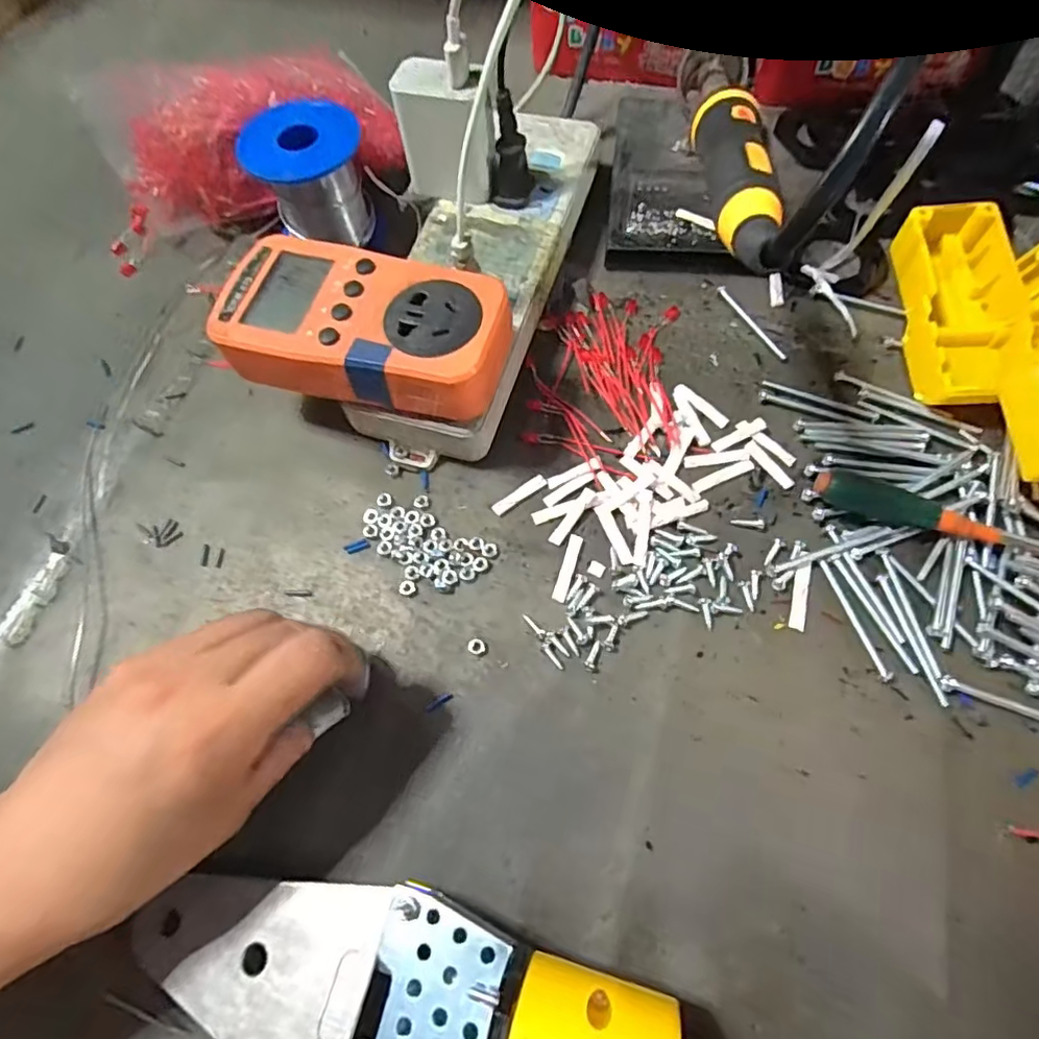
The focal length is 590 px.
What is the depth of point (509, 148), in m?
0.30
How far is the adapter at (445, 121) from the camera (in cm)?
31.2
